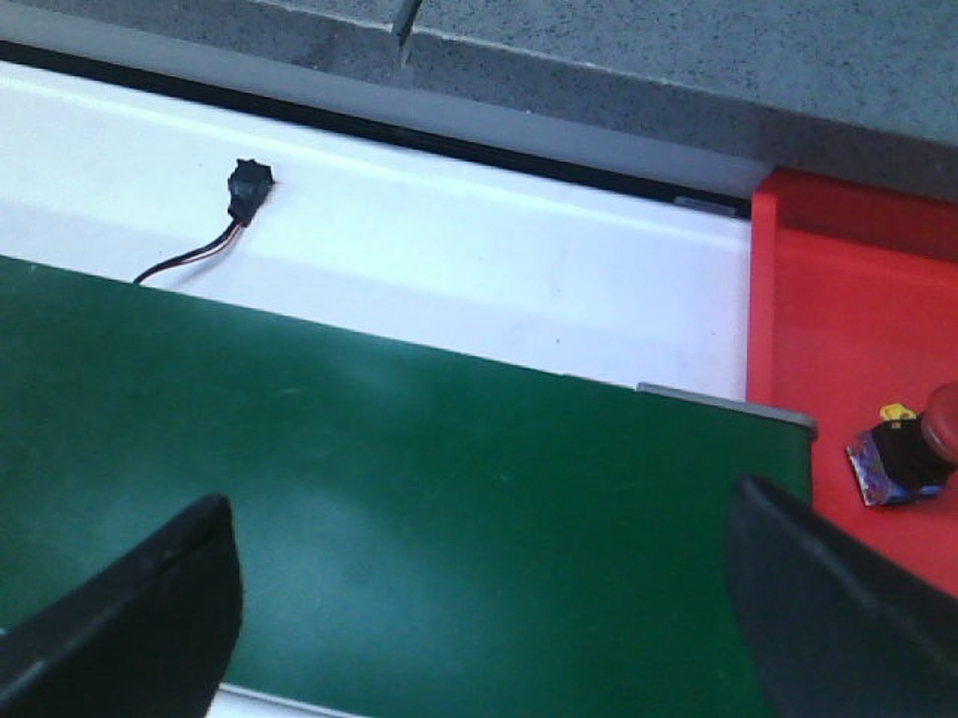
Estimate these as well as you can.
Query: How far is the fingertip position from the small black connector located at column 250, row 180 in inches?
Result: 14.5 inches
Query: How far does the hand need to go straight ahead to be even with the red tray located at column 853, row 320 in inches?
Result: 11.8 inches
Query: How far left or right should I steer the arm to line up with the red tray located at column 853, row 320 in inches?
Result: right 8.5 inches
